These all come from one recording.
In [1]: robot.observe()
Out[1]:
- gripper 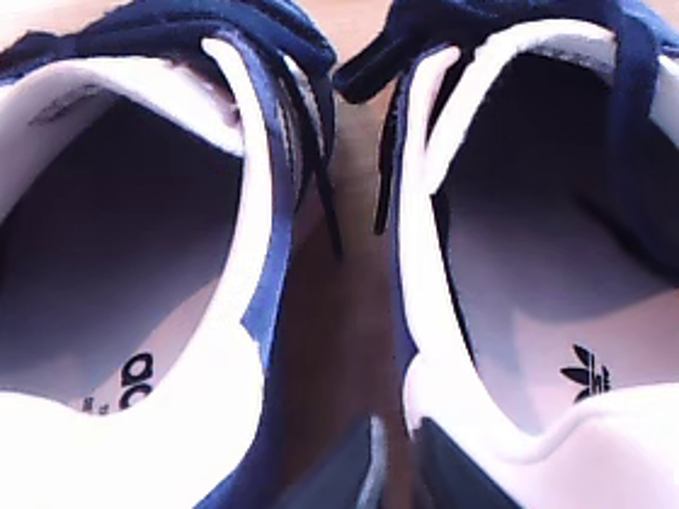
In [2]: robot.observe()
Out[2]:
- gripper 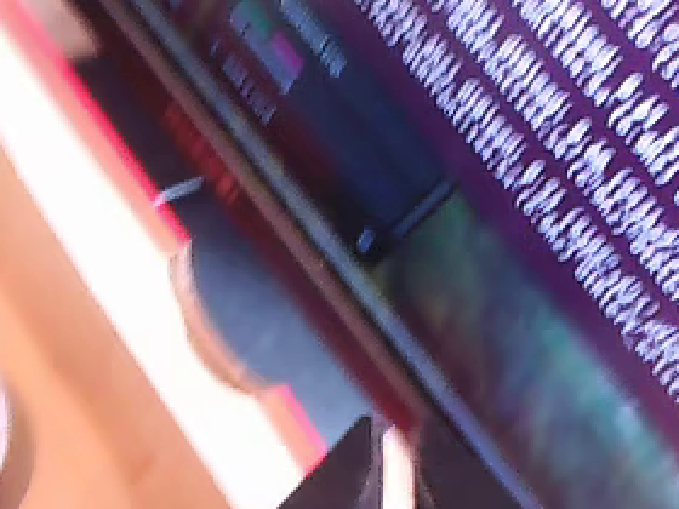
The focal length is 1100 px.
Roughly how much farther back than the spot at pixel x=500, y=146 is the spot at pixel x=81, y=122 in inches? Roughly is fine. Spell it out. Two inches.
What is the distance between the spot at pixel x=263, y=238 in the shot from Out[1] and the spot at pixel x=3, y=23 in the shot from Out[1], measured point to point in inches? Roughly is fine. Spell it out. Twelve inches.
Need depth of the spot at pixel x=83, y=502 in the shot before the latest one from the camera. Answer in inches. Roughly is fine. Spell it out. Six inches.
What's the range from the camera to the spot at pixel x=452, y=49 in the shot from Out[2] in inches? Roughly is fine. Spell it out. Nine inches.
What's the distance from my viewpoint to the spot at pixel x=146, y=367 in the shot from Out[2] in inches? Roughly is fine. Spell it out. Twelve inches.
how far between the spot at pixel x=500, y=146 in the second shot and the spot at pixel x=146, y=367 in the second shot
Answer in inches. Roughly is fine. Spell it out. Five inches.
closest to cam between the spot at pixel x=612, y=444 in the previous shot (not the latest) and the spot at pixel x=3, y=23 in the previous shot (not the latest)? The spot at pixel x=612, y=444 in the previous shot (not the latest).
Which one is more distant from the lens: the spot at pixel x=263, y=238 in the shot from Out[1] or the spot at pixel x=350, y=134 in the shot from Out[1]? The spot at pixel x=350, y=134 in the shot from Out[1].
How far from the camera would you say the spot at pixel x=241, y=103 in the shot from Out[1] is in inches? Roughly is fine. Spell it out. Eight inches.
